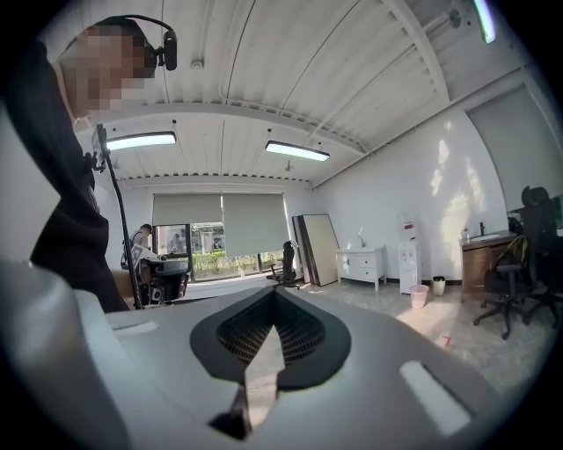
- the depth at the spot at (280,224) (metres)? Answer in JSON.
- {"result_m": 3.791}
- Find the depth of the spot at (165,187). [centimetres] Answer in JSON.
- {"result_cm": 257.1}
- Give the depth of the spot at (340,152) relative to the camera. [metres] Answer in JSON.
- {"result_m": 2.686}
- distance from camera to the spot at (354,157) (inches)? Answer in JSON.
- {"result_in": 105.2}
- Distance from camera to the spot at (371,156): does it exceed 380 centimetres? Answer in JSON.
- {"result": false}
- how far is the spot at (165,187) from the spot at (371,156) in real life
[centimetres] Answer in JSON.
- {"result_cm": 482.5}
